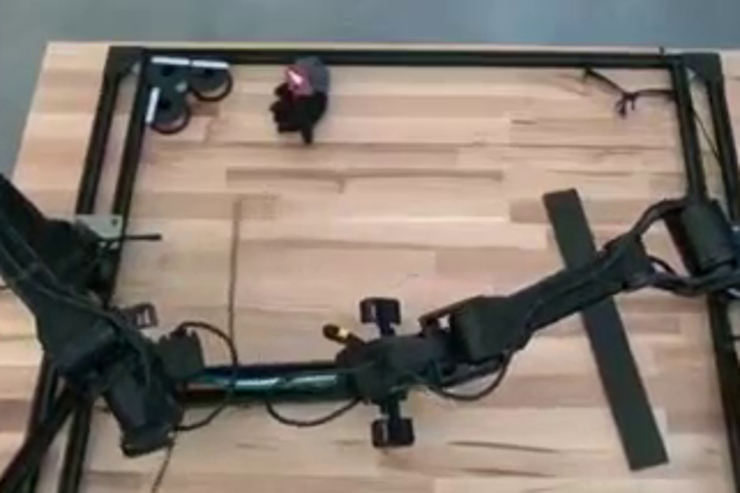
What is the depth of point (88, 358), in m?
0.730
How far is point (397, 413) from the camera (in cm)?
89.0
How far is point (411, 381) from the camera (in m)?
0.785
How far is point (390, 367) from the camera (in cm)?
76.4
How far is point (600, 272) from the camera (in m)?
0.714
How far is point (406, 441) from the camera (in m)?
0.876
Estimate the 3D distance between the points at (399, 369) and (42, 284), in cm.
36.4
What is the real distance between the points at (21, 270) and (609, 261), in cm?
56.6
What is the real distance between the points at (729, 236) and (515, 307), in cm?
22.1
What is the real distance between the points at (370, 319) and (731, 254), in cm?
43.1
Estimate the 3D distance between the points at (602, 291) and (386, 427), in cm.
32.3
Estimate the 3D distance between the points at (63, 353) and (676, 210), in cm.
62.5
